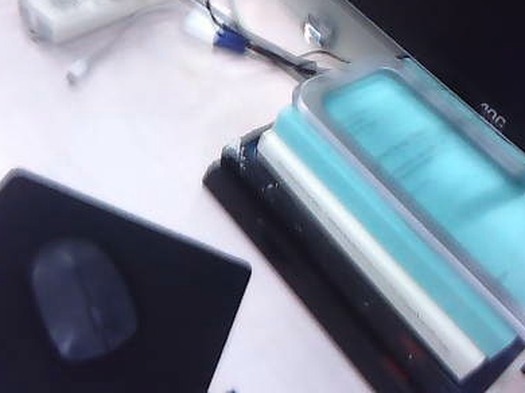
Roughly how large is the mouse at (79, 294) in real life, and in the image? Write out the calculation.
True size ≈ 9.3 cm
Endpoints: (56, 241), (106, 353)
Apparent size = √((106 − 56)² + (353 − 241)²) = 123 px
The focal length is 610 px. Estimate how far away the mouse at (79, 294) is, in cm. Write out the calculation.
Depth = focal length × true size / apparent size = 610 × 9.3 / 123 = 46.1 cm
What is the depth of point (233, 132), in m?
0.634
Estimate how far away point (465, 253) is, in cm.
46.1
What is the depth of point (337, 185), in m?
0.502
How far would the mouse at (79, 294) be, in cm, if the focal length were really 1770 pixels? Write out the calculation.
Depth = focal length × true size / apparent size = 1770 × 9.3 / 123 = 133.8 cm
